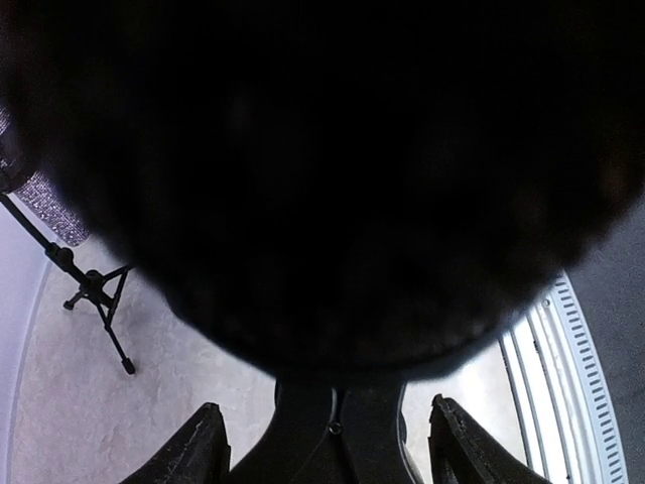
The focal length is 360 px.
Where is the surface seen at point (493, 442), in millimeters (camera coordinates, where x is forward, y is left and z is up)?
(66, -38, -45)

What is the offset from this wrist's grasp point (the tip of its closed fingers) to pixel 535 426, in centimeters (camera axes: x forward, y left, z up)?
(21.9, -23.6, -15.4)

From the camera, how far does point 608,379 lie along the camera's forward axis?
32.0cm

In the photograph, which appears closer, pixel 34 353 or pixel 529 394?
pixel 529 394

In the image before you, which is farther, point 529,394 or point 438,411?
point 529,394

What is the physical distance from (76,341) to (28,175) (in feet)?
1.107

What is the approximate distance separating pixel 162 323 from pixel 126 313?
6.9 centimetres

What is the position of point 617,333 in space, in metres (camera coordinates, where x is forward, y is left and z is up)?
(0.349, -0.390, -0.120)

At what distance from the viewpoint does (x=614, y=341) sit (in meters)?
0.345

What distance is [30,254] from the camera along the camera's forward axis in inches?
19.71

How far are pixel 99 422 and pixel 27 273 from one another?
326 mm

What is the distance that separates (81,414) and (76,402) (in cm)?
2.1

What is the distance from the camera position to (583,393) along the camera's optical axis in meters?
0.319

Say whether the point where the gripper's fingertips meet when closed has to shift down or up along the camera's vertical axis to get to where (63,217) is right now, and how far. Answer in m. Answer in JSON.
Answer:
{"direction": "up", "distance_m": 0.073}

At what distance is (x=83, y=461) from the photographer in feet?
1.078

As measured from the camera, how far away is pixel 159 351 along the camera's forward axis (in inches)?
16.47

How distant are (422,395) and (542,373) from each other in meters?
0.150

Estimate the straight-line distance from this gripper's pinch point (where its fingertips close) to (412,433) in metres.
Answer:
0.302

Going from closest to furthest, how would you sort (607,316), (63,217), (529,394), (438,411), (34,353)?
(438,411), (63,217), (529,394), (607,316), (34,353)

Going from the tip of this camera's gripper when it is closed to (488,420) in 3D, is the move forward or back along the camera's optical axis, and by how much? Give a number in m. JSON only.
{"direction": "forward", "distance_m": 0.235}

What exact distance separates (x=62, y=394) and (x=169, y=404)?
0.190m

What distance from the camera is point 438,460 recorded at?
3.33 inches

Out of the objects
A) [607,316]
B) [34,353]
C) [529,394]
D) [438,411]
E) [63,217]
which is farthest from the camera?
[34,353]

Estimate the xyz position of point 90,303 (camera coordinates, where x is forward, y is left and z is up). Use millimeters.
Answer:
(471, 366, -94)

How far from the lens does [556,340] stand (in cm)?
36.5

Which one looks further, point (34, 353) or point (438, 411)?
point (34, 353)

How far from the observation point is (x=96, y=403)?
37.7 centimetres
